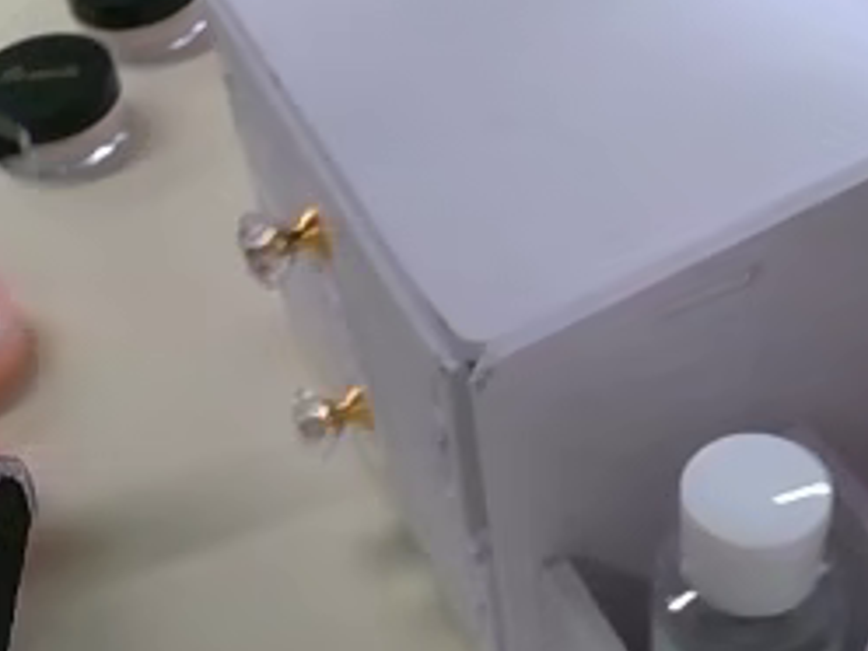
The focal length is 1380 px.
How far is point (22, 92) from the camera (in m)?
0.48
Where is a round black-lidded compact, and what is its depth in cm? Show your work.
Pixel: (50, 85)
Endpoints: (23, 43), (87, 172)
Apparent span = √((87 − 23)² + (172 − 43)²) = 144 px
True span ≈ 5.3 cm
Depth = focal length × true span / apparent span = 1380 × 5.3 / 144 = 50.8 cm
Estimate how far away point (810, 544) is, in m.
0.21
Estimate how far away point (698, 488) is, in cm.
21.6
